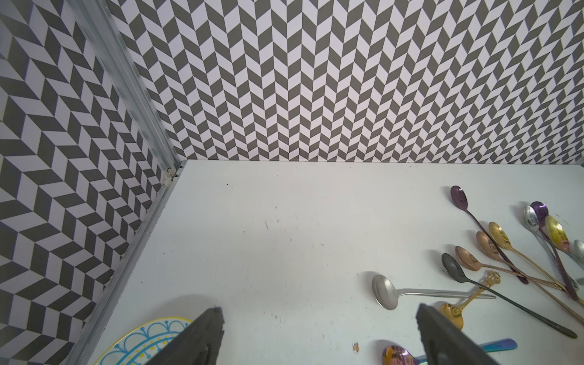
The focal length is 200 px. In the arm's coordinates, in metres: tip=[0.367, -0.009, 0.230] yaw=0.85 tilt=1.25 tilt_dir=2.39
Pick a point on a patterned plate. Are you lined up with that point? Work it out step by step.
Patterned plate: at (142, 341)
Where the gripper would land if lowered vertically: below the image
Error right in the image ≈ -0.197 m
Error up in the image ≈ 0.028 m
Image right, in the arm's axes = (cos(yaw), sin(yaw)) = (cos(0.85), sin(0.85)) = (0.660, 0.751)
Image up, in the arm's axes = (-sin(yaw), cos(yaw)) = (-0.751, 0.660)
Move = error right × image right + error up × image up = -0.197 × (0.660, 0.751) + 0.028 × (-0.751, 0.660) = (-0.151, -0.129) m
Target = tip + move = (0.367, -0.009) + (-0.151, -0.129) = (0.216, -0.138) m
Length of the move = √((-0.151)² + (-0.129)²) = 0.199 m
Lined up (within 0.02 m)? 0.199 ≥ 0.02, so no
